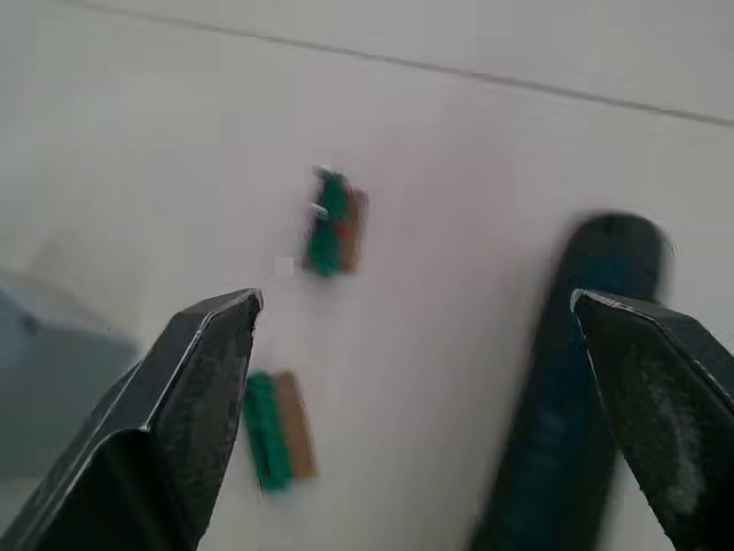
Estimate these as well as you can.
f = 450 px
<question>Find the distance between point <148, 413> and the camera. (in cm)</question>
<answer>I'd say 5.8 cm.</answer>
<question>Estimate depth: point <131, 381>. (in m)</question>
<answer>It's 0.062 m away.</answer>
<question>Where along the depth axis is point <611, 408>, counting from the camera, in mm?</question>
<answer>Maybe 85 mm.</answer>
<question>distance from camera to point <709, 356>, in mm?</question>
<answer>Point <709, 356> sits about 66 mm away.</answer>
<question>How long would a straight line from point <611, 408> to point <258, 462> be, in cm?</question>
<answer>Somewhere around 14.3 cm.</answer>
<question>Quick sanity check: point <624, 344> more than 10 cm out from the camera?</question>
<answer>no</answer>
